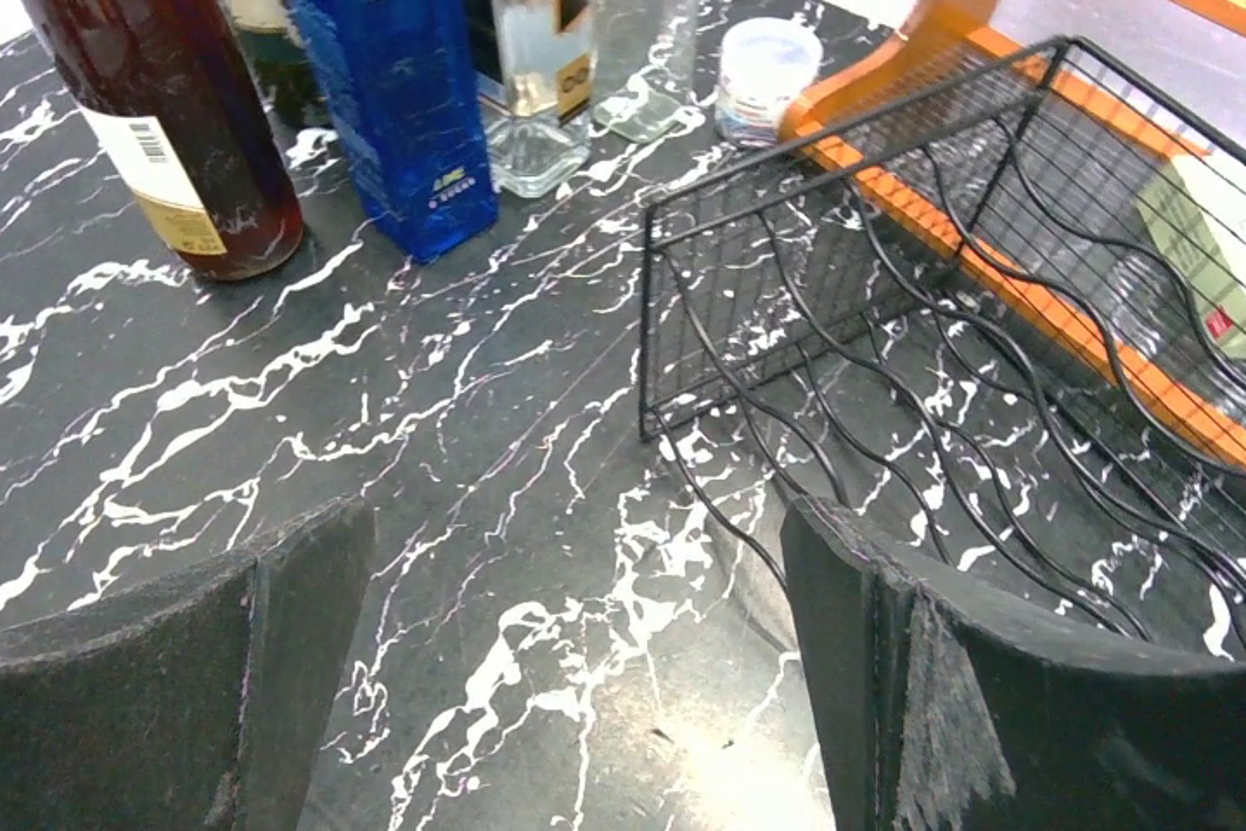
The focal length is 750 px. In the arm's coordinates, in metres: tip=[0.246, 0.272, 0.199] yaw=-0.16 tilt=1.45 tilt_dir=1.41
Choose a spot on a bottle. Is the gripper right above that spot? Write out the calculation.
Bottle: at (146, 56)
Spot straight below the gripper: (607, 712)
Gap right in the image ≈ -0.184 m
Gap up in the image ≈ 0.230 m
Image right, in the arm's axes = (cos(yaw), sin(yaw)) = (cos(-0.16), sin(-0.16)) = (0.987, -0.159)
Image up, in the arm's axes = (-sin(yaw), cos(yaw)) = (0.159, 0.987)
Move = gap right · image right + gap up · image up = -0.184 · (0.987, -0.159) + 0.230 · (0.159, 0.987) = (-0.145, 0.256) m
New position = tip + move = (0.246, 0.272) + (-0.145, 0.256) = (0.101, 0.528) m
Length of the move = √((-0.145)² + 0.256²) = 0.294 m
Lined up (within 0.02 m)? 0.294 ≥ 0.02, so no
